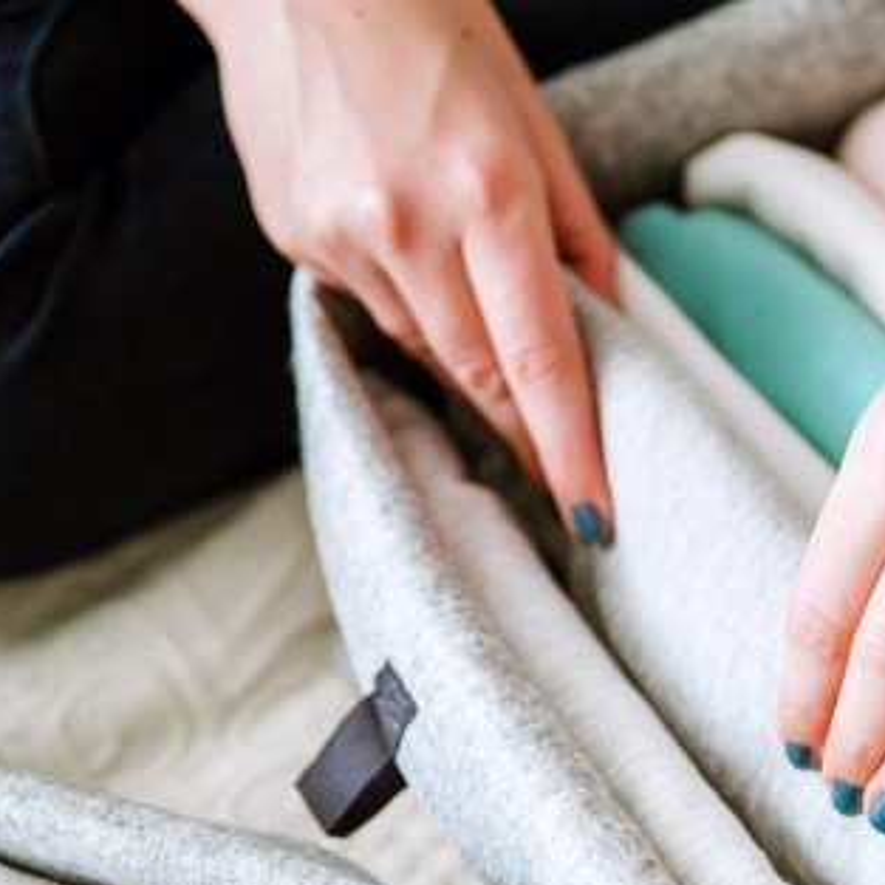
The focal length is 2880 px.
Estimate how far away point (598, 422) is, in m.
0.752
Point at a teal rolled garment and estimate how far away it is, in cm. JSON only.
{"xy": [829, 402], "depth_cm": 77.4}
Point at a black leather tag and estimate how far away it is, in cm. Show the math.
Pixel: (360, 759)
Endpoints: (326, 829), (397, 674)
Apparent size = √((397 - 326)² + (829 - 674)²) = 170 px
Actual size ≈ 4.3 cm
Depth = focal length · actual size / apparent size = 2880 · 4.3 / 170 = 72.8 cm
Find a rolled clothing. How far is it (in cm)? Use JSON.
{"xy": [730, 663], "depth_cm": 70.9}
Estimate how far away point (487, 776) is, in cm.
67.5
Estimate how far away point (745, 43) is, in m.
0.844
